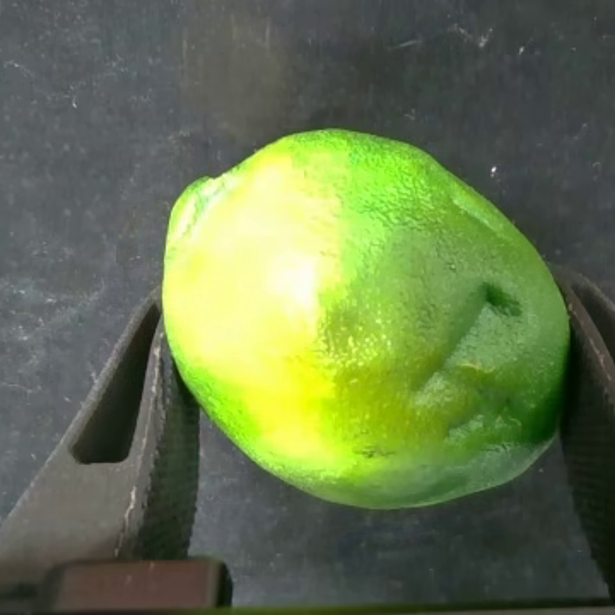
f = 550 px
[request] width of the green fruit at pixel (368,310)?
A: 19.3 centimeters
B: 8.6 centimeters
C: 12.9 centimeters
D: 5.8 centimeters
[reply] D
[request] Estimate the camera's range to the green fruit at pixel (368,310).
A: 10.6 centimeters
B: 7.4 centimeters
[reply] B
